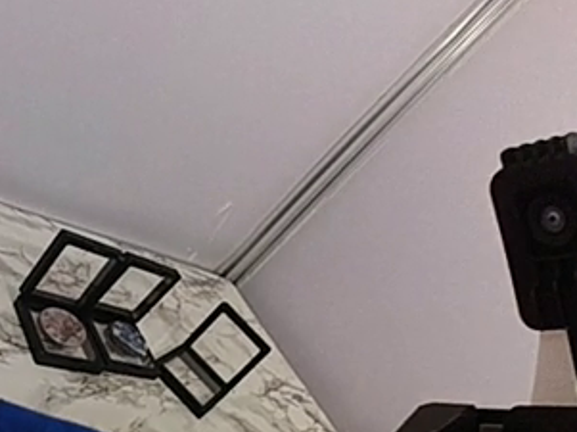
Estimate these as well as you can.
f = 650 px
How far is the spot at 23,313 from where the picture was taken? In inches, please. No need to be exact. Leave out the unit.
19
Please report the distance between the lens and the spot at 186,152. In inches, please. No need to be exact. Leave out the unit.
31
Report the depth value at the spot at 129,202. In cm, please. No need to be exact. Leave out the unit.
78
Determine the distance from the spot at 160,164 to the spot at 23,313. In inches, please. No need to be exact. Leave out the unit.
12
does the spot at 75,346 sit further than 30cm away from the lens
Yes
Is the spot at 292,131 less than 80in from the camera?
Yes
